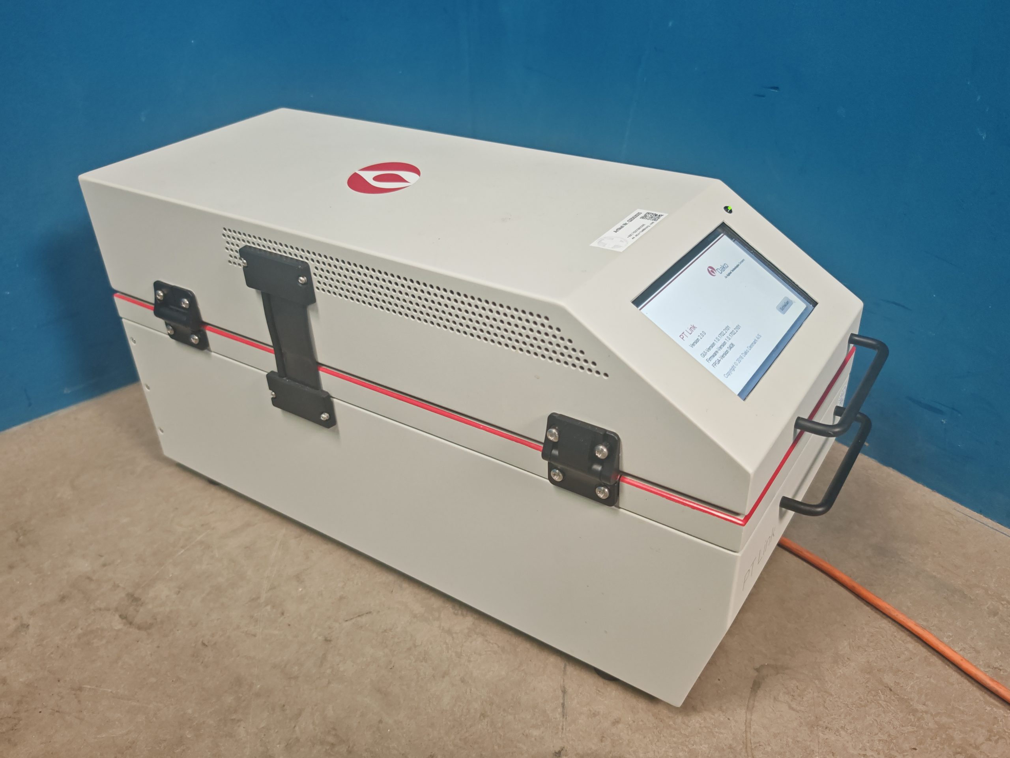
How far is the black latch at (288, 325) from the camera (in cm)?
67.1
